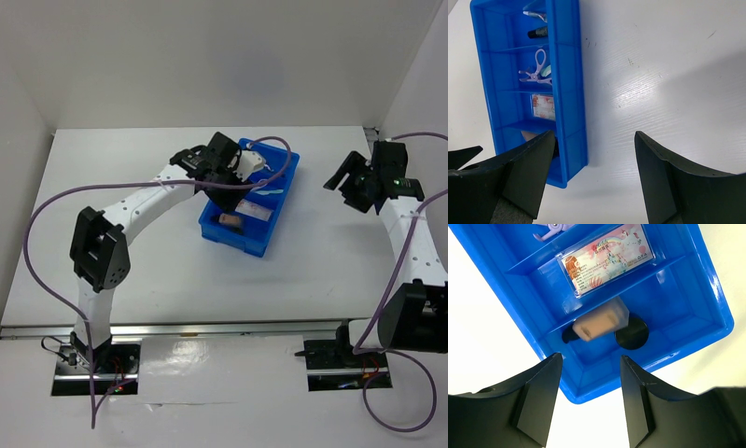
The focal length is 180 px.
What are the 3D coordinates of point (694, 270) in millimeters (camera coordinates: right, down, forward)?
(100, -68, 186)

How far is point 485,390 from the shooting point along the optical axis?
0.245 feet

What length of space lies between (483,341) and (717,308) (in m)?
0.323

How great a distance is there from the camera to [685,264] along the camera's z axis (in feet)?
0.651

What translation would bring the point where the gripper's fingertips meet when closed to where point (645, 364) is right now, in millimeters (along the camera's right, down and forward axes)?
(61, 13, 57)

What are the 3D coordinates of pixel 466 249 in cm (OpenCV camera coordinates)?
(-12.6, -8.5, 17.4)

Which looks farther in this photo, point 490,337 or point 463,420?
point 490,337

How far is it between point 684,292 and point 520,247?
0.228 m

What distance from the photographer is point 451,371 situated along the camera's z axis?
309mm

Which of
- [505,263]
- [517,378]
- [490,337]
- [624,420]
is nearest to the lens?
[517,378]

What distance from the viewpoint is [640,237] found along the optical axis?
0.221 metres

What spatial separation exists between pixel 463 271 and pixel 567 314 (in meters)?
0.161

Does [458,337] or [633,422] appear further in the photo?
[458,337]

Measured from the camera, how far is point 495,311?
0.903ft

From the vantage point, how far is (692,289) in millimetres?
212

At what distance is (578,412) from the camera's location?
1.061 feet

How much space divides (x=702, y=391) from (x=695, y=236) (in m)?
0.244

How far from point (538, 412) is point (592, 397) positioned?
0.430 feet

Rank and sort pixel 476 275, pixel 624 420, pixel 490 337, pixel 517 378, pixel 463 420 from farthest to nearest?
pixel 624 420
pixel 490 337
pixel 476 275
pixel 517 378
pixel 463 420

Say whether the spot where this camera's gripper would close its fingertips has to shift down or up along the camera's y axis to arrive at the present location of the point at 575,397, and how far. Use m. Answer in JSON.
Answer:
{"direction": "down", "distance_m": 0.054}

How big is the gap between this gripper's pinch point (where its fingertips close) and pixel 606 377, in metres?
0.085

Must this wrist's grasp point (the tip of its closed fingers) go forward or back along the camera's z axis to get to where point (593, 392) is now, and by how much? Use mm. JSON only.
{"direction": "forward", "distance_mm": 66}

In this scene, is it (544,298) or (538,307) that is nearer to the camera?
(538,307)

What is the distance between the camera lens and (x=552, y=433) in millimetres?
339

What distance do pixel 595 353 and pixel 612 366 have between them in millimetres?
49

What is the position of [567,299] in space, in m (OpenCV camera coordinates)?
(-0.042, -0.054, 0.261)

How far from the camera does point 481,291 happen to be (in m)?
0.267
